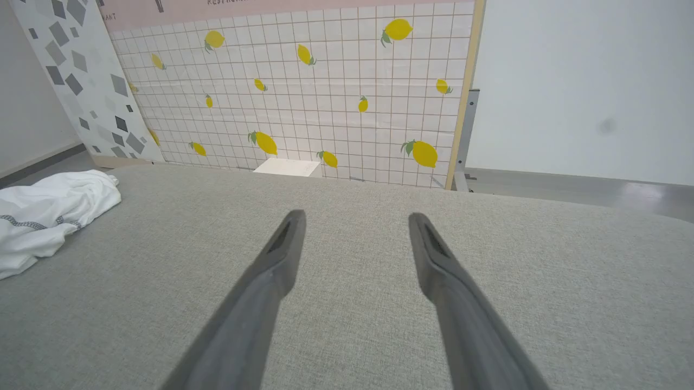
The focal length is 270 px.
camera-to-spot at (x=150, y=140) distance: 119cm
depth at the spot at (x=483, y=317): 6cm
the spot at (x=139, y=100) camera distance: 108cm
measured distance the spot at (x=139, y=100) to the spot at (x=483, y=317): 142cm
